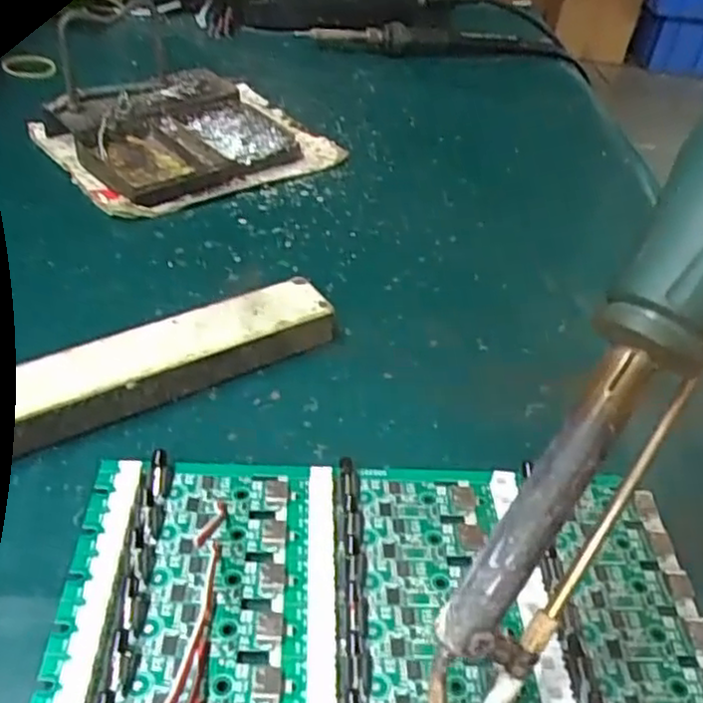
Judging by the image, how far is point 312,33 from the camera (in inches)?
22.12

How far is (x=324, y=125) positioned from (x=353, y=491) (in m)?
0.306

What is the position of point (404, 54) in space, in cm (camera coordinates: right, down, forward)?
(4.2, -23.7, 57.7)

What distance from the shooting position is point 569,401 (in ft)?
0.956

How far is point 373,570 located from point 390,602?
0.47 inches

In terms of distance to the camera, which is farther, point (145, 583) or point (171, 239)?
point (171, 239)

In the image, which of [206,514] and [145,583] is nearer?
[145,583]

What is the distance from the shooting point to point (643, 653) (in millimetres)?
211

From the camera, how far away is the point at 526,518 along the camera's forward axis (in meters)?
0.169

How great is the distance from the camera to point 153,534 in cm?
22.6

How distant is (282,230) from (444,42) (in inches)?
11.19

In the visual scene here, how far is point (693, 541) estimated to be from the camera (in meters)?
0.243

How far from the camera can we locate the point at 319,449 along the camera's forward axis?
0.266m

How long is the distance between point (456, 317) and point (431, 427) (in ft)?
0.237

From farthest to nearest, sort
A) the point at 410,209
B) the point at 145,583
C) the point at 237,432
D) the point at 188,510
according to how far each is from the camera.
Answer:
the point at 410,209, the point at 237,432, the point at 188,510, the point at 145,583

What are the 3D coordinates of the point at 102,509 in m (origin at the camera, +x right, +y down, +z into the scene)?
(-0.080, 0.050, 0.231)

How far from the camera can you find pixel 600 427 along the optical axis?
16.9 cm

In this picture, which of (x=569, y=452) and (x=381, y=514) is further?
(x=381, y=514)

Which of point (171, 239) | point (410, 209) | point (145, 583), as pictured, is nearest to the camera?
point (145, 583)

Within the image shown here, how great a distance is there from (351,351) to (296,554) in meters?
0.105

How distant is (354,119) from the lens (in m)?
0.487

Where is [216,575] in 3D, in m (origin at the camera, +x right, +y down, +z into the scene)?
(-0.041, 0.067, 0.218)

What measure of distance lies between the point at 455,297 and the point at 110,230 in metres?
0.175
